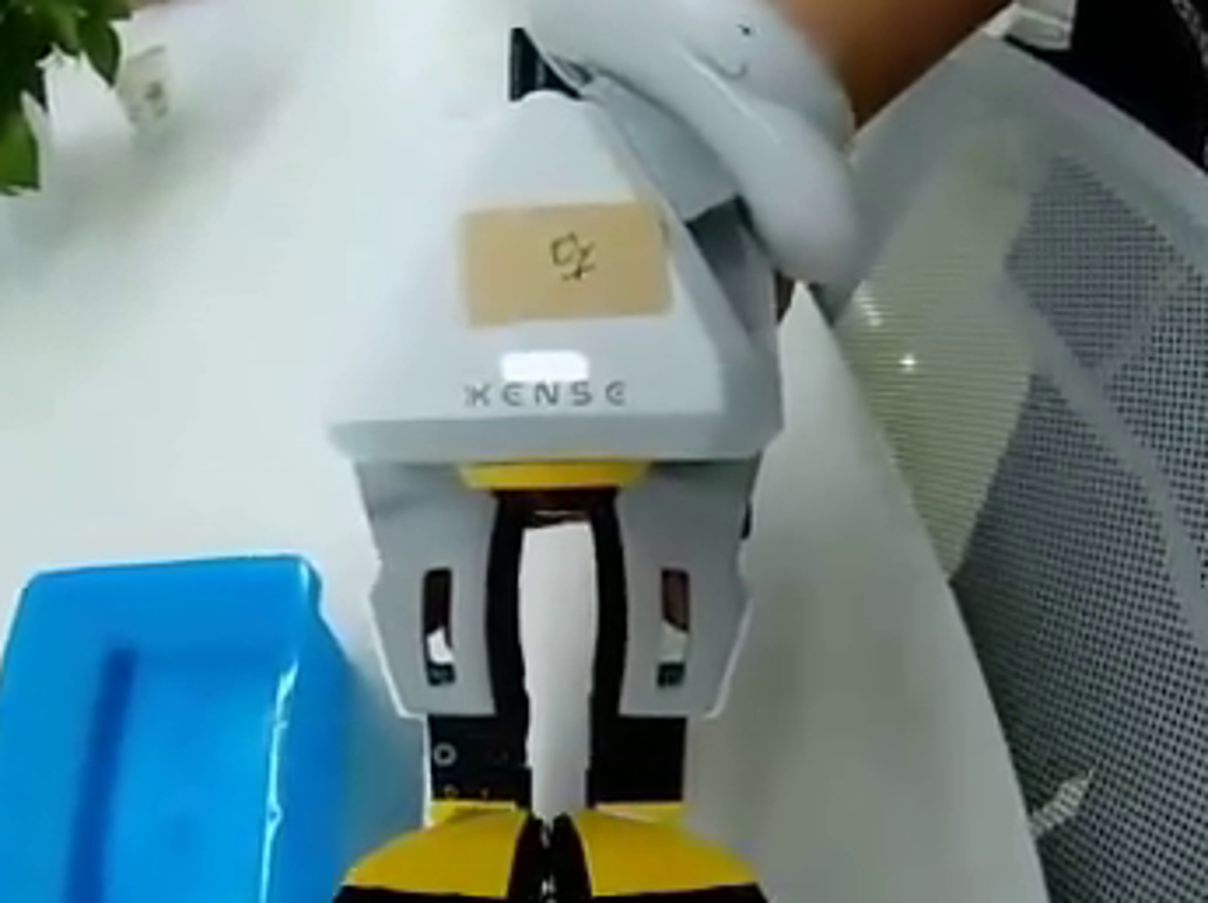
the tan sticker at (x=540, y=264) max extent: 24mm
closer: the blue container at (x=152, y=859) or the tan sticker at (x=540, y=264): The tan sticker
